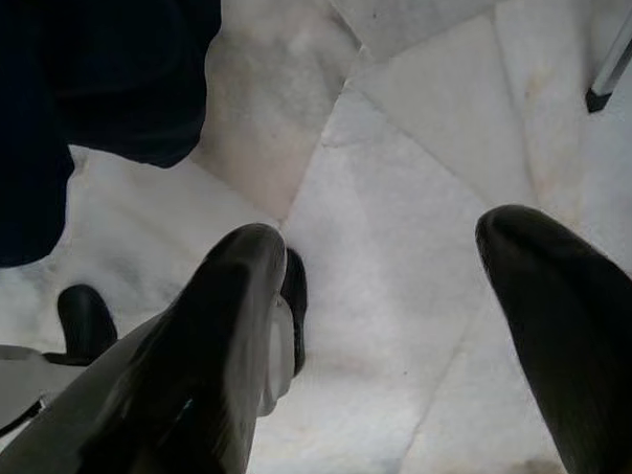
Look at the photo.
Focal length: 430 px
Relative to the camera, the spot at (x=251, y=240) sits at a depth of 8.9 cm.
The spot at (x=495, y=219) sits 9.3 cm from the camera.
The camera depth at the spot at (x=551, y=96) is 58.1 cm.
The camera depth at the spot at (x=346, y=467) is 62.9 cm.
Measured in 3D, the distance from the spot at (x=616, y=242) to the spot at (x=551, y=96) is 22.8 cm.
In this image, the depth of the spot at (x=290, y=104) is roughly 59.0 cm.
The distance between the camera and the spot at (x=616, y=242) comes out to 59.8 cm.
